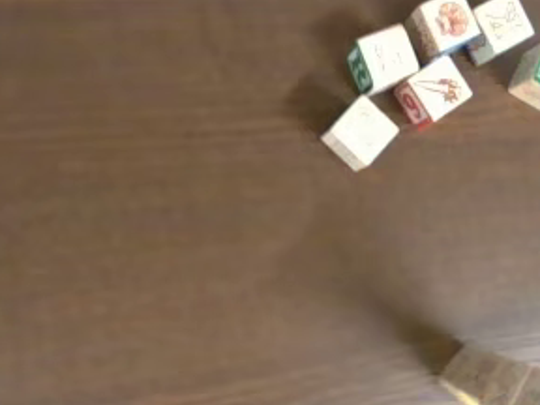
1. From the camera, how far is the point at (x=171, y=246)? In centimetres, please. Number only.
37
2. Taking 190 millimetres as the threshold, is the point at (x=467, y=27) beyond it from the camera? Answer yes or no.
yes
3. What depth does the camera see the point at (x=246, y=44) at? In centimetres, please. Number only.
39
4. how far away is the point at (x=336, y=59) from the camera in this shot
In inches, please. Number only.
16
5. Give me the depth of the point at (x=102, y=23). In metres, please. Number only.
0.38
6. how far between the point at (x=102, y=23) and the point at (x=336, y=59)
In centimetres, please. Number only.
14
